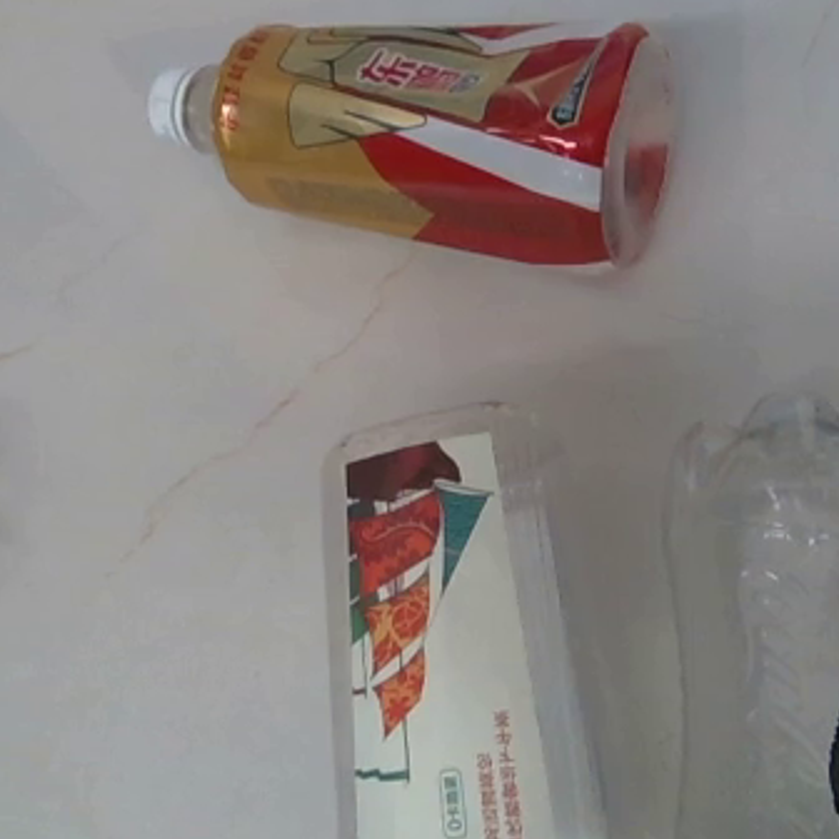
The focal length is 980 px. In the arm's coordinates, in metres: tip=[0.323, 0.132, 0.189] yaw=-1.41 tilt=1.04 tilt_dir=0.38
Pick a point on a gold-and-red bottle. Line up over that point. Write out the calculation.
Gold-and-red bottle: pixel (490, 141)
Where the gripper would land: (565, 830)
Gap right in the image ≈ -0.002 m
Gap up in the image ≈ 0.175 m
Image right, in the arm's axes = (cos(yaw), sin(yaw)) = (cos(-1.41), sin(-1.41)) = (0.160, -0.987)
Image up, in the arm's axes = (-sin(yaw), cos(yaw)) = (0.987, 0.160)
Move = gap right · image right + gap up · image up = -0.002 · (0.160, -0.987) + 0.175 · (0.987, 0.160) = (0.172, 0.030) m
Target = tip + move = (0.323, 0.132) + (0.172, 0.030) = (0.495, 0.162) m
Distance to move = √(0.172² + 0.030²) = 0.175 m
Already lined up (within 0.02 m)? 0.175 ≥ 0.02, so no
